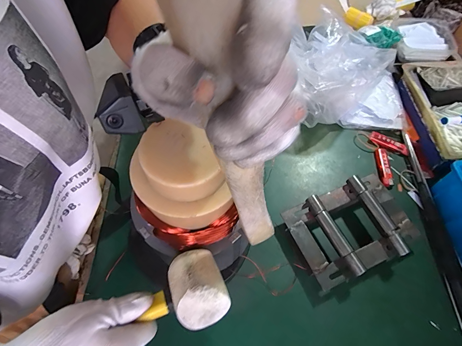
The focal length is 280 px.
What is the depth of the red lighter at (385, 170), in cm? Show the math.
Endpoints: (379, 148), (388, 188)
True size ≈ 8.1 cm
Size in pixels = √((388 − 379)² + (188 − 148)²) = 41 px
Depth = focal length × true size ÷ size in pixels = 280 × 8.1 ÷ 41 = 55.3 cm
